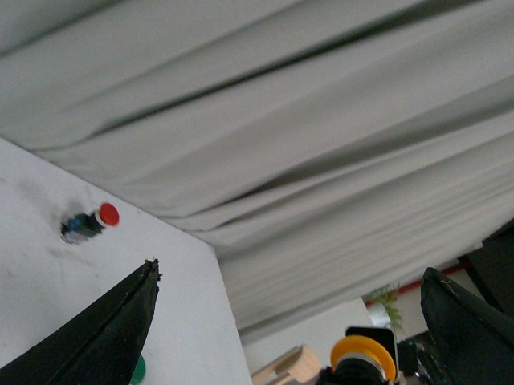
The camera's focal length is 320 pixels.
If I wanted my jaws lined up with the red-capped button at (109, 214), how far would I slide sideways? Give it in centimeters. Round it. In the left-right direction, the red-capped button at (109, 214) is displaced from the claw by 23 cm to the left.
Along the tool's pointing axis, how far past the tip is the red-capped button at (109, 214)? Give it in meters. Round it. Looking down the gripper's axis, the fingertips are behind the red-capped button at (109, 214) by 0.32 m.
